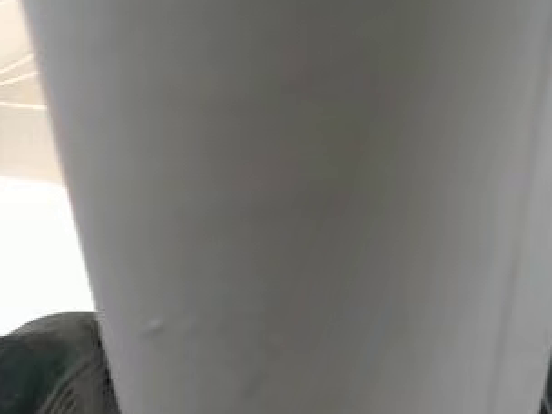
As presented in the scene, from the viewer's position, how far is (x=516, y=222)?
0.057 metres

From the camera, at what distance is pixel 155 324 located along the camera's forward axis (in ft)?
0.191

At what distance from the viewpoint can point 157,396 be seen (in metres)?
0.061

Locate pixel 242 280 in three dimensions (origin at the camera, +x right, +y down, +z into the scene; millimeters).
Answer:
(-3, 6, 55)

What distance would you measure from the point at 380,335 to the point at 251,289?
1.1 centimetres

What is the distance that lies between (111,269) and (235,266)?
0.011 meters

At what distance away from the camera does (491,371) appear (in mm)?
61

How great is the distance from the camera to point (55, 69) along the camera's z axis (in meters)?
0.055

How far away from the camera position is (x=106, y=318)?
61 millimetres

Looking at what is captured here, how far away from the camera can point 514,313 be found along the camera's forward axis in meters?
0.060

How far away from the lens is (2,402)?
2.59 inches

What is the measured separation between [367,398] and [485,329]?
0.011 meters

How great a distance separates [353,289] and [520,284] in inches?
0.58

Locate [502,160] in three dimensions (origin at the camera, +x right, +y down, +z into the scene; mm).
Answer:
(17, -3, 54)

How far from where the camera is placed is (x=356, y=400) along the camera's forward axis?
5.7 cm

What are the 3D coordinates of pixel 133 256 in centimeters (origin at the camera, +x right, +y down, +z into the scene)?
(-1.1, 0.4, 5.7)
